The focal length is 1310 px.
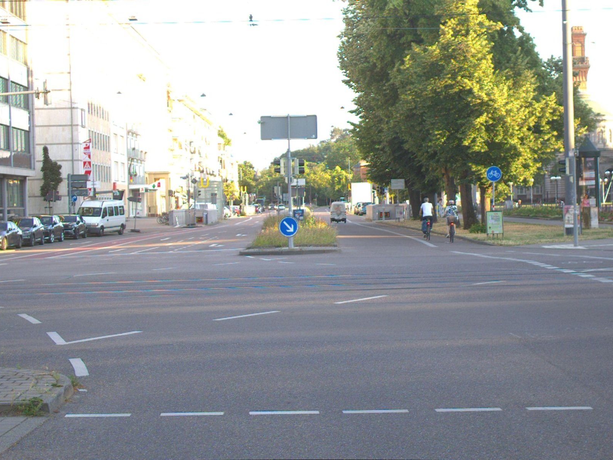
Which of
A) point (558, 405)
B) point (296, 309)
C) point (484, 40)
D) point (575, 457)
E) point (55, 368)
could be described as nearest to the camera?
point (575, 457)

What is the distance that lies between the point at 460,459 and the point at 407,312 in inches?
398

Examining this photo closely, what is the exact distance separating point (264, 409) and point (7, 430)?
1977mm

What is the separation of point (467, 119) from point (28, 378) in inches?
2010

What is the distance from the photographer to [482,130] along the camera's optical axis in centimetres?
5741

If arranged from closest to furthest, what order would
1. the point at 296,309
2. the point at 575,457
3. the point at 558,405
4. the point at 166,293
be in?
1. the point at 575,457
2. the point at 558,405
3. the point at 296,309
4. the point at 166,293

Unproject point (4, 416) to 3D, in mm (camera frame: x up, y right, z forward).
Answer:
(-1386, -2262, 9842)

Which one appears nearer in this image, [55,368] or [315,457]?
[315,457]

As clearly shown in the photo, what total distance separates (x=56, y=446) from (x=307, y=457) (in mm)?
1724

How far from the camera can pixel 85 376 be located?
483 inches

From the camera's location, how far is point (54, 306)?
1999 cm

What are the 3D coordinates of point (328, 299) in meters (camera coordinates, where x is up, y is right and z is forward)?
(-1.08, 0.34, 20.43)

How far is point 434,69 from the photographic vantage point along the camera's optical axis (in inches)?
2356

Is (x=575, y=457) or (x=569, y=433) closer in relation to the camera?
(x=575, y=457)

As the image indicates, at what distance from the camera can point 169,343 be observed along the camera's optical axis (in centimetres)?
1513

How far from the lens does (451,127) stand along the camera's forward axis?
2337 inches

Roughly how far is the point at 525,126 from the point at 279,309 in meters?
40.6

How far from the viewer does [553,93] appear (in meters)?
67.0

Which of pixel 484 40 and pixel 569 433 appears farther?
pixel 484 40

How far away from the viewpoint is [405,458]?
321 inches

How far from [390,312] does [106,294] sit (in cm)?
669

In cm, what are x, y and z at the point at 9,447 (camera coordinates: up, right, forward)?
(-142, -194, 862)

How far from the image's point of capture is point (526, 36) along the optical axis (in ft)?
224
